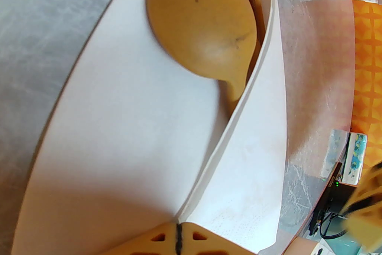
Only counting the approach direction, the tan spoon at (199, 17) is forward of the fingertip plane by 1.1 centimetres.
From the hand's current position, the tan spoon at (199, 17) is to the right.
